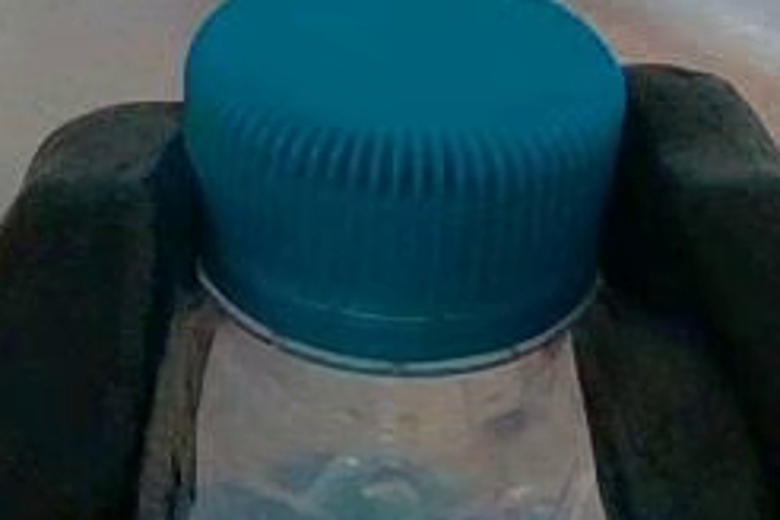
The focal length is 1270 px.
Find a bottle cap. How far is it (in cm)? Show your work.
Pixel: (397, 147)
Endpoints: (188, 153), (609, 182)
Size in the image = √((609 - 188)² + (182 - 153)²) = 422 px
True size ≈ 2.7 cm
Distance from the camera = focal length × true size / size in the image = 1270 × 2.7 / 422 = 8.1 cm
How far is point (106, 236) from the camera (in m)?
0.071
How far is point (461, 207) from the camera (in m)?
0.075
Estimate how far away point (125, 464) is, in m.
0.062
